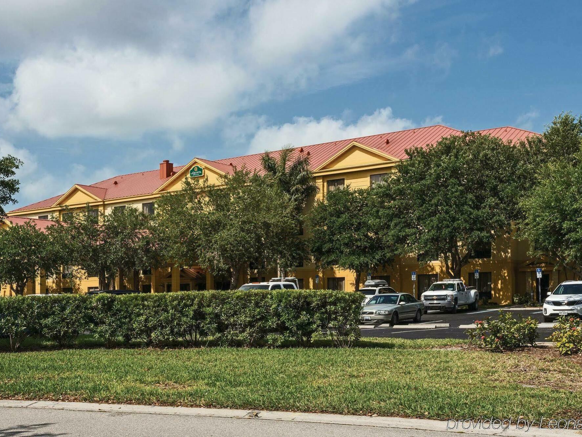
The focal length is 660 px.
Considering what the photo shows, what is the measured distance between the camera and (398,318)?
28.3 meters

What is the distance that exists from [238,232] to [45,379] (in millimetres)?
34193

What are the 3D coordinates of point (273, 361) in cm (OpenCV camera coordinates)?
(-34, 278, 1281)

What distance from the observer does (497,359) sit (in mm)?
12442

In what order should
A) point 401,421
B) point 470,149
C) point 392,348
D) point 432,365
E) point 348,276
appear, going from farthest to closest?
point 348,276
point 470,149
point 392,348
point 432,365
point 401,421

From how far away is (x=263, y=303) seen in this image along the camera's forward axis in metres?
15.7

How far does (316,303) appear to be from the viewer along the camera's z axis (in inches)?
608

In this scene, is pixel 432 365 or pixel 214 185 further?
pixel 214 185

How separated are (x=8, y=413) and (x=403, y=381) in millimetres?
5741

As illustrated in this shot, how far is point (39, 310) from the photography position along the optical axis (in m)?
16.6

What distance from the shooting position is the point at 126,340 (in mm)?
16472

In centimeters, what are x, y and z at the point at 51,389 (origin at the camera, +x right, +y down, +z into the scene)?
(-370, 265, 1021)

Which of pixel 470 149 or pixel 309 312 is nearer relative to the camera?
pixel 309 312

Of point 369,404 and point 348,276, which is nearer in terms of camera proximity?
point 369,404

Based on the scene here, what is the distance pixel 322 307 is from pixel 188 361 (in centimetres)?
375

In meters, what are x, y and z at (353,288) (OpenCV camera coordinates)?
(4.97, 5.49, 52.06)

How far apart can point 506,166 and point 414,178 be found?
5.87 meters

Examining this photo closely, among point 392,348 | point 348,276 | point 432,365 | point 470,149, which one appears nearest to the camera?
point 432,365

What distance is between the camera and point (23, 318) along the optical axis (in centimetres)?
1647

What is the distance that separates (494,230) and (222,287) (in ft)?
90.1

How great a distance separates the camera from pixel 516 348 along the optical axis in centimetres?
1382

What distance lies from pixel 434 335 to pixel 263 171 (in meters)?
40.4

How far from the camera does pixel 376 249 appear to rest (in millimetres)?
46371
